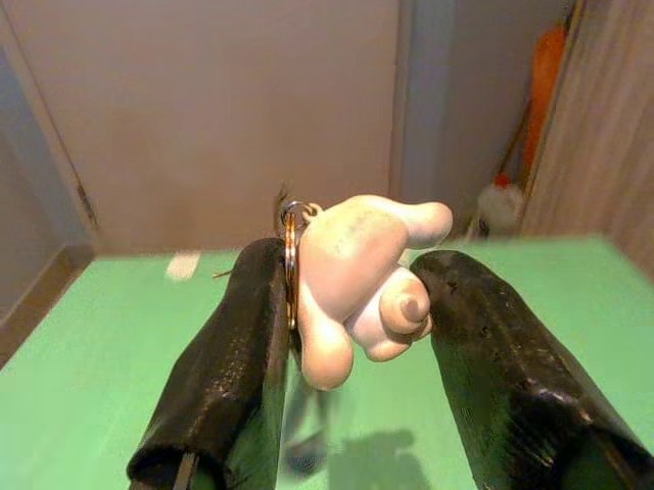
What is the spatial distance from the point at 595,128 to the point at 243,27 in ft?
2.364

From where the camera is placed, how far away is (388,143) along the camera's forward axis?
1.062 metres

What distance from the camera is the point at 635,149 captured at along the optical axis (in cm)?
60.4

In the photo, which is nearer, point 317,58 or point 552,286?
point 552,286

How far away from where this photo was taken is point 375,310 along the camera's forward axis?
0.288ft

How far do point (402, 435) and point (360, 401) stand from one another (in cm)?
3.7

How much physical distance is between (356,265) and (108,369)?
32.5cm

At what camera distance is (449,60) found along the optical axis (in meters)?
0.968

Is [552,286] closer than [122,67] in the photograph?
Yes

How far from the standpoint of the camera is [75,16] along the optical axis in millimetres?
881

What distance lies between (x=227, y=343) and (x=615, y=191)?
2.485 feet

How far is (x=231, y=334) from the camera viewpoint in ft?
0.207

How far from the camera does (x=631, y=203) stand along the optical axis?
62.0cm

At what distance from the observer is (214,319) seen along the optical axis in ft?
0.221

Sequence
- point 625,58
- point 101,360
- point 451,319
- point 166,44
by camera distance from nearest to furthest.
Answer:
point 451,319
point 101,360
point 625,58
point 166,44

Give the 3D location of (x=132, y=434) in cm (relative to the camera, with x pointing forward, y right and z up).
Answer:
(28.5, -13.5, -13.4)

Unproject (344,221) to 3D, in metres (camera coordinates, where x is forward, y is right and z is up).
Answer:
(0.090, 0.004, 0.004)

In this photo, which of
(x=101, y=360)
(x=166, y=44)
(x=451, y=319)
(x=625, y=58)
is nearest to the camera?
(x=451, y=319)

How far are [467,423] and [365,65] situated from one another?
989 millimetres

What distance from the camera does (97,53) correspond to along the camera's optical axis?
918 mm

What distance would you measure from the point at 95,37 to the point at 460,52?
818 mm

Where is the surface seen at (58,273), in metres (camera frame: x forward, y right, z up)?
(1.135, -0.740, -0.089)

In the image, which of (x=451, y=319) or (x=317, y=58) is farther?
(x=317, y=58)
